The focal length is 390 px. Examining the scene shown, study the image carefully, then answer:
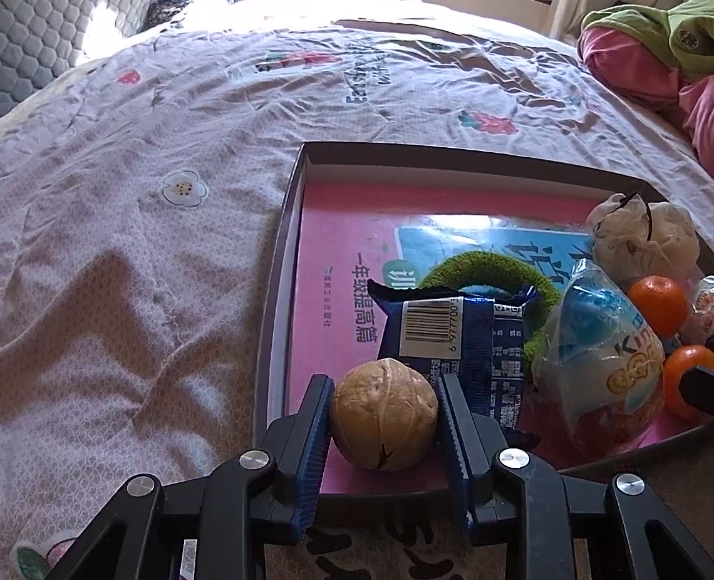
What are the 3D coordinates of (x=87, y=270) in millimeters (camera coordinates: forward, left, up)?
(165, 140, 10)

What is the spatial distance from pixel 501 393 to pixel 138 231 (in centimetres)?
20.1

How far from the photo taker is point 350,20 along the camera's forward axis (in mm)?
671

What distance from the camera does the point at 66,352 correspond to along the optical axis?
15.3cm

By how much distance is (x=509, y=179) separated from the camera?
0.890ft

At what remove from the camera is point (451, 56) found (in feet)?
1.787

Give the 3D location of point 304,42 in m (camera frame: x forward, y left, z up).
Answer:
(0.524, 0.092, 0.394)

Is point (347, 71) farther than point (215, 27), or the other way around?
point (215, 27)

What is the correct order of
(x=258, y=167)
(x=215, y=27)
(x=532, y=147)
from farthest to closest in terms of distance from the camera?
(x=215, y=27) > (x=532, y=147) > (x=258, y=167)

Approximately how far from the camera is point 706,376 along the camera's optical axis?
11.2 cm

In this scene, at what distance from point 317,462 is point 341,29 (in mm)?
759

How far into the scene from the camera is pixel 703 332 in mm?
152

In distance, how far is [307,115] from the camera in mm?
341

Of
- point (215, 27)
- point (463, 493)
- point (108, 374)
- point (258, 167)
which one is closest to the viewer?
point (463, 493)

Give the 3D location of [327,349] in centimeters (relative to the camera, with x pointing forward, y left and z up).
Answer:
(16.8, 1.3, -2.6)

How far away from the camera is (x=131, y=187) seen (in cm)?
22.9

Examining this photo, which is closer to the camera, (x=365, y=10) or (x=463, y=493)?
(x=463, y=493)

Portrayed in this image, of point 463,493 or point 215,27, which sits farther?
point 215,27

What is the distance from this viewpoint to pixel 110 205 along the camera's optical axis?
0.703ft

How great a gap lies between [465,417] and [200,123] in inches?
12.88

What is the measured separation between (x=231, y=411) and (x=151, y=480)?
0.078 m

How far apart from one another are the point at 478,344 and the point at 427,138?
0.853ft

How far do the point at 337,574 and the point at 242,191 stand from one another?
0.740 ft
